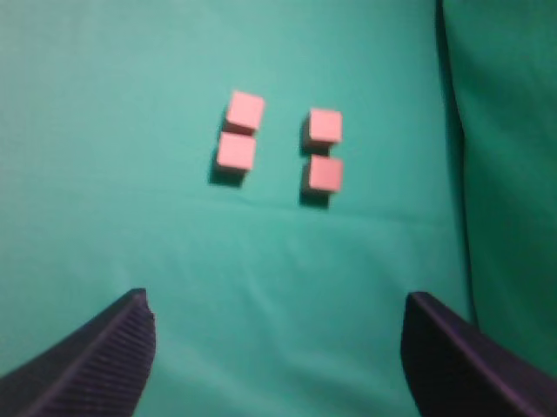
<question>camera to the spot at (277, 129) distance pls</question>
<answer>0.403 metres</answer>
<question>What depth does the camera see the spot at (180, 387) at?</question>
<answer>0.344 metres</answer>
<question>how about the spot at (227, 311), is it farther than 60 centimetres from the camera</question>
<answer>no</answer>
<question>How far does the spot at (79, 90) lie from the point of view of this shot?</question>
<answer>0.368 metres</answer>
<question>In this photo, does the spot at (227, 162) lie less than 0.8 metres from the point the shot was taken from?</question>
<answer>yes</answer>
